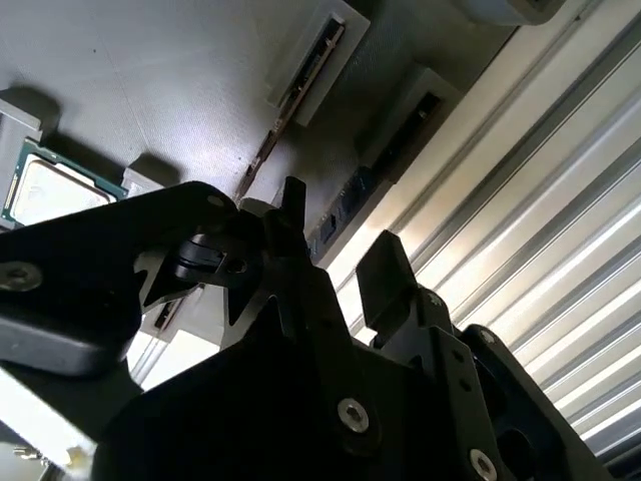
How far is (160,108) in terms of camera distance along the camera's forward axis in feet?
0.47

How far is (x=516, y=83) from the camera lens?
14.5cm

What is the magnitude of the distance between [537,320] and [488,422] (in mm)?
150

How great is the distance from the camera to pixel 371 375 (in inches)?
3.19

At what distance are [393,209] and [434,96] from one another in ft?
0.18

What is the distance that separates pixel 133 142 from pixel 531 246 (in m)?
0.17

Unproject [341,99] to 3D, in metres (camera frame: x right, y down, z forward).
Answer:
(0.008, -0.050, 0.142)

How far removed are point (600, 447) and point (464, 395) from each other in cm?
25.8

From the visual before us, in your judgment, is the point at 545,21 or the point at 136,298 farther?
the point at 545,21

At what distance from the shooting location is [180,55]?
5.26 inches

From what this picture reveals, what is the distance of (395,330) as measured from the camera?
123 mm

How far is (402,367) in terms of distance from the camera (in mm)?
88

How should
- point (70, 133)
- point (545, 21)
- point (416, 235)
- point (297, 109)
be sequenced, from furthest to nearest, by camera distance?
point (416, 235) → point (70, 133) → point (297, 109) → point (545, 21)

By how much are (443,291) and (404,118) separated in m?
0.10

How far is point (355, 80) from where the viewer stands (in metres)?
0.14

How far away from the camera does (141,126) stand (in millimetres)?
145

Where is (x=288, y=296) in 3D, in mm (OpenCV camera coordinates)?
(-7, 12, 87)

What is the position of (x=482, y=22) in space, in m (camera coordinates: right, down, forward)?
(0.053, -0.070, 0.127)

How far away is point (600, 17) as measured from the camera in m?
0.14

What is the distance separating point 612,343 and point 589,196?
0.10 meters

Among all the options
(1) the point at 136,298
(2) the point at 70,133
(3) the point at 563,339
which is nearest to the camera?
(1) the point at 136,298

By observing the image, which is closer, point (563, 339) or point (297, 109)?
point (297, 109)
